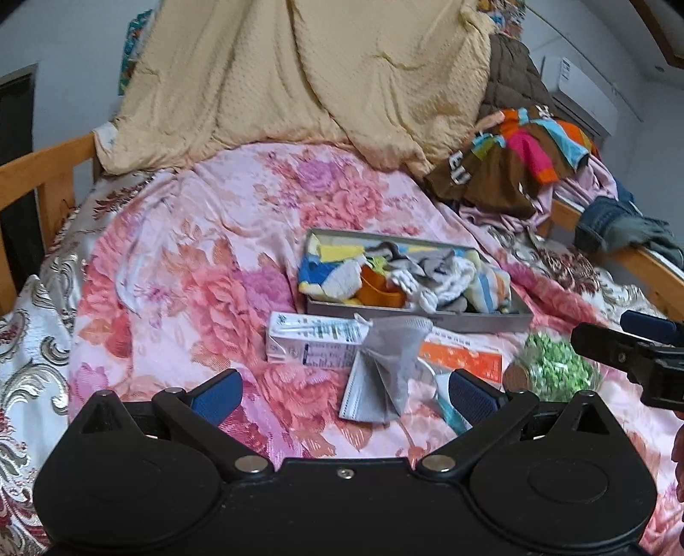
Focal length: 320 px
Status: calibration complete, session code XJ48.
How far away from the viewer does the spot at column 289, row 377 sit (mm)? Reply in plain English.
Roughly 287 millimeters.
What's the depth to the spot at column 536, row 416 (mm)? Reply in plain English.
80 millimeters or so.
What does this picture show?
It shows a robotic-style gripper over a flower-patterned bed with a tray of small fabric items and other things laid out on it.
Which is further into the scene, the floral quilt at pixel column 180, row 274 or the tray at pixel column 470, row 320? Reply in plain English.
The more distant is the tray.
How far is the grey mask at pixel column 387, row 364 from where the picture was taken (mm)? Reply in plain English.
256 millimeters, roughly.
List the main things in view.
Gripper, bed, tray of cloth items, boxes, blanket, clothes, air conditioner
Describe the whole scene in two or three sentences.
A black gripper with blue pads reaches over a bed covered in pink floral fabric. On the bed are a grey tray full of small cloth items, a few boxes and a grey folded item that looks like a mask. Behind them are a draped cream blanket, a wooden bed frame with clothes on it, and a wall-mounted air conditioner.
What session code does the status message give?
The session code is XJ48.
